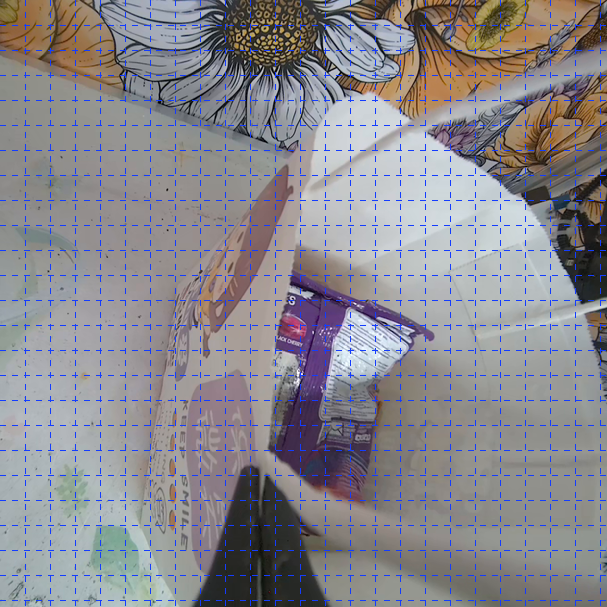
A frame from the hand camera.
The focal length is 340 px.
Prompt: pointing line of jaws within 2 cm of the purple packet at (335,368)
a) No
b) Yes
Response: a) No

